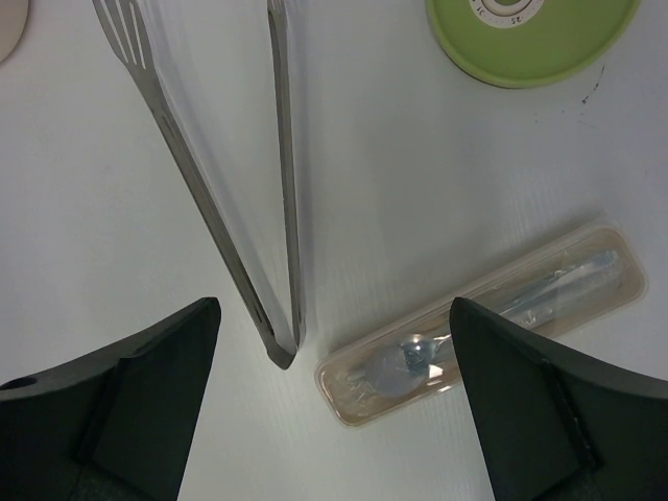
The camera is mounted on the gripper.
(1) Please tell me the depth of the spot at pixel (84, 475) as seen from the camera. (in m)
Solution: The camera is 0.072 meters from the spot at pixel (84, 475).
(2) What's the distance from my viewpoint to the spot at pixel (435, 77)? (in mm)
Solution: I'd estimate 250 millimeters.
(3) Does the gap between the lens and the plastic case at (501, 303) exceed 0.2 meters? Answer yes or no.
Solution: yes
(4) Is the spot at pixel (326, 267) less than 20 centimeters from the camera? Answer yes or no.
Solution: no
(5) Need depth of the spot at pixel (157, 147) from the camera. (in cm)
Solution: Close to 28.5 centimeters.
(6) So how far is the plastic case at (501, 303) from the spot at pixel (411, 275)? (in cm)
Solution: ~5.8 centimeters
